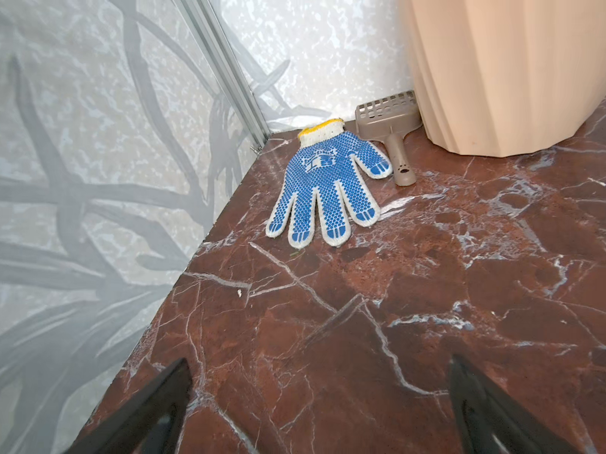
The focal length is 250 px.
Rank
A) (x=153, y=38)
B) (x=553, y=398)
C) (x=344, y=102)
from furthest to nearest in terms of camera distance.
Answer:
(x=344, y=102) → (x=153, y=38) → (x=553, y=398)

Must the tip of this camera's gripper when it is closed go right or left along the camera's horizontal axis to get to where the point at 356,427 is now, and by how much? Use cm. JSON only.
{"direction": "right", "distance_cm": 3.0}

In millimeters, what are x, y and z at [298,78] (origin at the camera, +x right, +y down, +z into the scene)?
(-7, -232, 427)

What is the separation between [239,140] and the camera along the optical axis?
490mm

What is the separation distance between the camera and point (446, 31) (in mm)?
185

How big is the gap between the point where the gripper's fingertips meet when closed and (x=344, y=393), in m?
0.100

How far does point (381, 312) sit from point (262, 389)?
0.350 feet

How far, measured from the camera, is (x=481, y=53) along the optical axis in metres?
0.180

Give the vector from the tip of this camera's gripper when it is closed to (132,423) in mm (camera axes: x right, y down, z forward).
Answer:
(-49, -2, -25)

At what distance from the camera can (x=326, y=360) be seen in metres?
0.191

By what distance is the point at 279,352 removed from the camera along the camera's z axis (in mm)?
209

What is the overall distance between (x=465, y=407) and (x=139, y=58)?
1.468 ft

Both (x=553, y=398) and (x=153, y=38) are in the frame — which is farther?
(x=153, y=38)

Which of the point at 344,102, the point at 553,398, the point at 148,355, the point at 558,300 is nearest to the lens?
the point at 553,398

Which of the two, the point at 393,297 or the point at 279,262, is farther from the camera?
the point at 279,262

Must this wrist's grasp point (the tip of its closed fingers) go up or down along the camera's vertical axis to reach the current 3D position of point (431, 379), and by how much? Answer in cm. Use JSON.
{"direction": "down", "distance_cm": 4.1}

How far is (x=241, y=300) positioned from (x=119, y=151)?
23.3 cm

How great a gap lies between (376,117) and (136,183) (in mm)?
320

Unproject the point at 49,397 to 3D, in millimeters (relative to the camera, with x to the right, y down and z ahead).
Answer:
(-255, 161, 271)

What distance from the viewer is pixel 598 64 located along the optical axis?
17.2 centimetres

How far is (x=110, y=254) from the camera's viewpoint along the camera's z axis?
0.314 metres

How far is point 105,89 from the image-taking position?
30.8 cm

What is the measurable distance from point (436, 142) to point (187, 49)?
379 millimetres

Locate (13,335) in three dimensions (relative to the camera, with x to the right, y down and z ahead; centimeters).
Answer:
(-26.7, 9.4, 24.9)

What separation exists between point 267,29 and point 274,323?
1.295 ft

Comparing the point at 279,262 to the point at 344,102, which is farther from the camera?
the point at 344,102

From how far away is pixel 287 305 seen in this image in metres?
0.234
